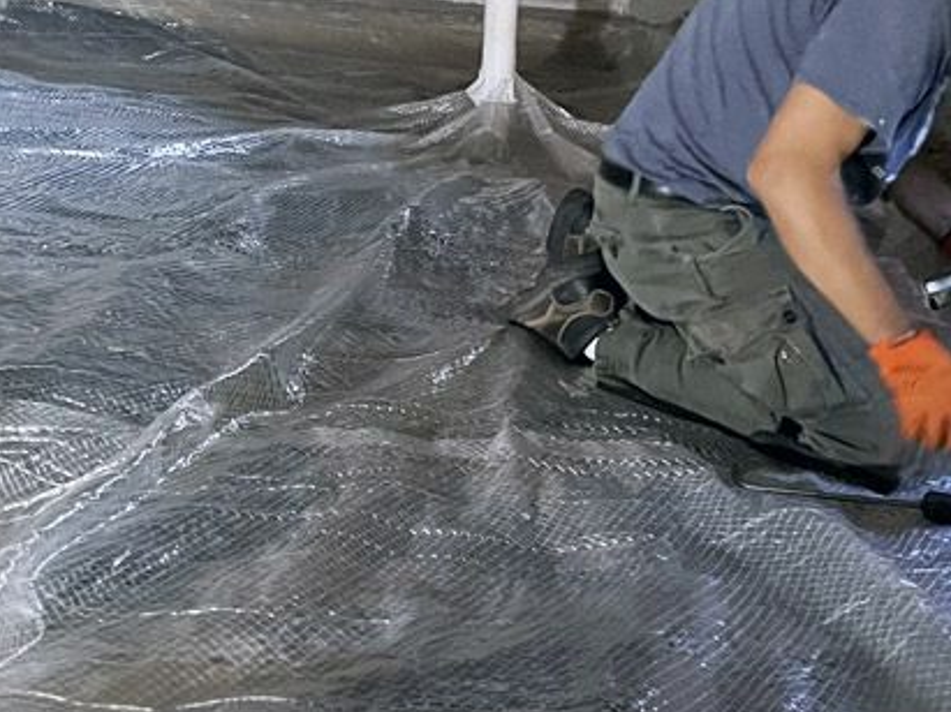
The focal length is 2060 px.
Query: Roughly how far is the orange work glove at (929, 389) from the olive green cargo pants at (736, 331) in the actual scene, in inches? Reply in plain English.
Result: Measured in 3D, the distance from the orange work glove at (929, 389) to the olive green cargo pants at (736, 331) is 14.1in.
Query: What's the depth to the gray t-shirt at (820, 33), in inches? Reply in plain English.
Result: The z-distance from the camera to the gray t-shirt at (820, 33) is 102.4in.
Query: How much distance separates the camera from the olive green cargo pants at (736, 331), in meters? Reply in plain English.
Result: From where the picture was taken, the olive green cargo pants at (736, 331) is about 2.895m away.
